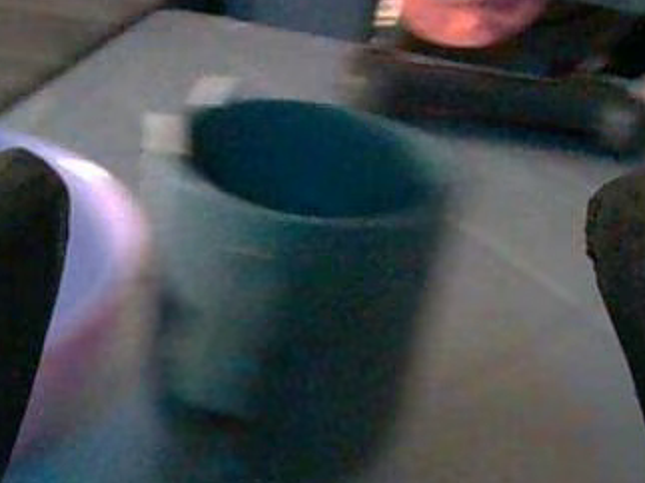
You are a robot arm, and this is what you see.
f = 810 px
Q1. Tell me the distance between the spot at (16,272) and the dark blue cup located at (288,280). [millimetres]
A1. 100

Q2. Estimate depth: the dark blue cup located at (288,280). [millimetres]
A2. 177

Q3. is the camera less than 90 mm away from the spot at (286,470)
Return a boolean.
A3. false

